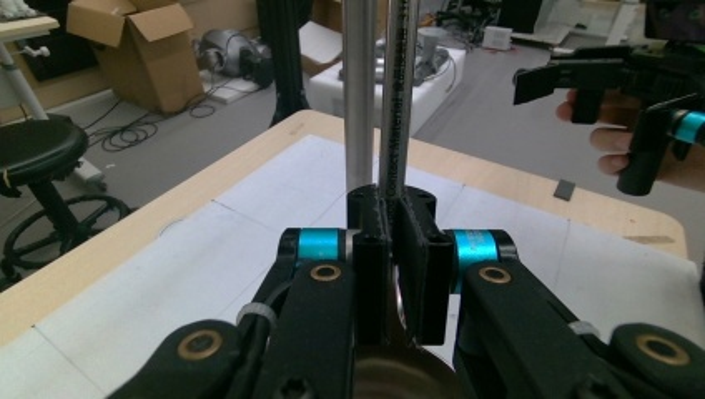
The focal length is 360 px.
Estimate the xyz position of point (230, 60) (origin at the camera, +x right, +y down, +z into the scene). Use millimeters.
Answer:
(-794, -901, 2331)

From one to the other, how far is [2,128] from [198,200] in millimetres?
975

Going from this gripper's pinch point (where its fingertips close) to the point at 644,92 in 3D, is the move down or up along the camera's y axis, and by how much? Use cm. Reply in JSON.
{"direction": "up", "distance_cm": 8.2}

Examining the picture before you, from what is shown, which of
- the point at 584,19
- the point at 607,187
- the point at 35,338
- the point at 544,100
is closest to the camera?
the point at 35,338

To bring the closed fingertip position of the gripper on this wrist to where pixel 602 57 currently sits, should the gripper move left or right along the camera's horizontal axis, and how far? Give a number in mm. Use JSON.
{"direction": "right", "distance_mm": 182}

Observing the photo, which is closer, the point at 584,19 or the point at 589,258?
the point at 589,258

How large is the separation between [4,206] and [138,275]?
1.601 metres

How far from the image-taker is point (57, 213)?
1079 mm

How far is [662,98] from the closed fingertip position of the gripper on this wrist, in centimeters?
24.9

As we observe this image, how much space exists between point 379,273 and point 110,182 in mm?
1848

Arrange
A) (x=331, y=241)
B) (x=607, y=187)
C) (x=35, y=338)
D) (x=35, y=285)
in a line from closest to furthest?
(x=331, y=241) → (x=35, y=338) → (x=35, y=285) → (x=607, y=187)

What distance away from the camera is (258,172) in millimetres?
495

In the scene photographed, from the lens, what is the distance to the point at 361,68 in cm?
20.6

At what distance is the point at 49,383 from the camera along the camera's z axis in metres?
0.276

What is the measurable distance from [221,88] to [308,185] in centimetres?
207.5

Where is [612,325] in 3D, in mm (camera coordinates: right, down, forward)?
(231, 111, 318)

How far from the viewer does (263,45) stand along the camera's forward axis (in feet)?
8.440

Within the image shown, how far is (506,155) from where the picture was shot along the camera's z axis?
1780 mm

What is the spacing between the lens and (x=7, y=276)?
1069 mm

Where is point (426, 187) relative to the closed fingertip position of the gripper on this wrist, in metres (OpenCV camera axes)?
(0.086, -0.024, 0.356)

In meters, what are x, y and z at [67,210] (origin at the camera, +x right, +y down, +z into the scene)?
(-0.880, 0.033, 1.104)

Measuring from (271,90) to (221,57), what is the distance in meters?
0.378

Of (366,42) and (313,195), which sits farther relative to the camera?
(313,195)

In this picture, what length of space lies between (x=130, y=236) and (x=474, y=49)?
127.12 inches

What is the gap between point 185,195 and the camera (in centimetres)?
48.0

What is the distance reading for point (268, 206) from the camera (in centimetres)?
44.0

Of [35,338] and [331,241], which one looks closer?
[331,241]
